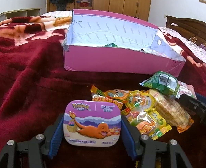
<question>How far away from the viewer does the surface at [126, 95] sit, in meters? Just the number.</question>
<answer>0.148</answer>
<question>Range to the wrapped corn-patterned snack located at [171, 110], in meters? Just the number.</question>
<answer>0.130</answer>
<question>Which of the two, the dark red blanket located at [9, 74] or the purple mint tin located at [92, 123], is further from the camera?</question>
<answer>dark red blanket</answer>
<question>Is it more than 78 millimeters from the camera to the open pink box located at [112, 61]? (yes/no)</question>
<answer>yes</answer>
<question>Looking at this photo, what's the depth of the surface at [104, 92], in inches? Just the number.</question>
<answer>6.1</answer>
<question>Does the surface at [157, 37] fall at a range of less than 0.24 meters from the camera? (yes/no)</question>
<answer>no</answer>
